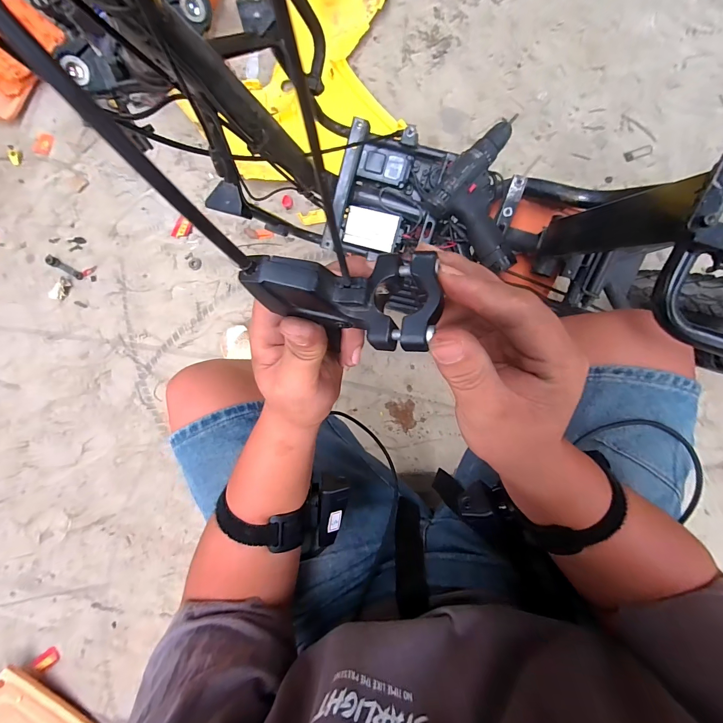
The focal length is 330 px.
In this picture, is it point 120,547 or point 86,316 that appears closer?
point 120,547

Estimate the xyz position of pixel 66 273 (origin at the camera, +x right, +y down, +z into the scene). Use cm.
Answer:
(-90.9, -27.0, 103.1)

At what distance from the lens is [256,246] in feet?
3.245

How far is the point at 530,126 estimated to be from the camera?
0.909 meters

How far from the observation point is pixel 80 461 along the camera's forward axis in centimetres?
94.8

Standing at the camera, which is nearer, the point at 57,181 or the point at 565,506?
the point at 565,506

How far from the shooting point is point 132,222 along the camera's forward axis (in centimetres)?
104.2

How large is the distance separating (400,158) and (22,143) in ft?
4.498

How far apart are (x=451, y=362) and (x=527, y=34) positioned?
1333 millimetres

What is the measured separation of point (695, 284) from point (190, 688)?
0.817 metres

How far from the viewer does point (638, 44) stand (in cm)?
93.5

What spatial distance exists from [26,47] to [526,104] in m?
1.193

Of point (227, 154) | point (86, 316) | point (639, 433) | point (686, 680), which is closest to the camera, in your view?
point (686, 680)

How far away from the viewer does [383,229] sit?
0.631 metres

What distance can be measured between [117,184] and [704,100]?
5.538ft

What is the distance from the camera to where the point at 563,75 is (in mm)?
942

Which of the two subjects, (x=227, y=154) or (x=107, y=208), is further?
(x=107, y=208)

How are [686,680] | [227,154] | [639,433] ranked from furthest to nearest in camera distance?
[227,154] > [639,433] > [686,680]

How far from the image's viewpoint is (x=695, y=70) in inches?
36.02

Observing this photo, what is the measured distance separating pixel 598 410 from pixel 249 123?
1.692 feet

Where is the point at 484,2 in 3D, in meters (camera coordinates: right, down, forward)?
(0.364, -1.066, 0.994)

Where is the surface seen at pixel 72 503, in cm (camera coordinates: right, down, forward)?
(-80.2, 39.5, 93.0)

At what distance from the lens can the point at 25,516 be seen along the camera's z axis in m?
0.914
